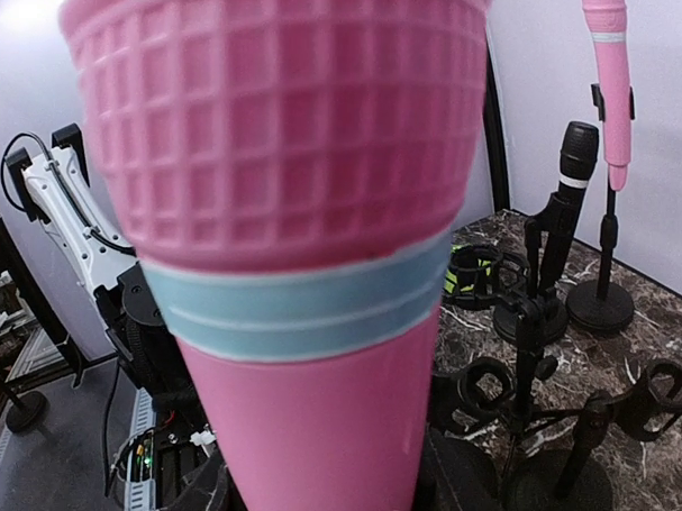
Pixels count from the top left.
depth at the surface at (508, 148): 774 mm.
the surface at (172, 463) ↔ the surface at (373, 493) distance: 490 mm.
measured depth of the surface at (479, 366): 218 mm.
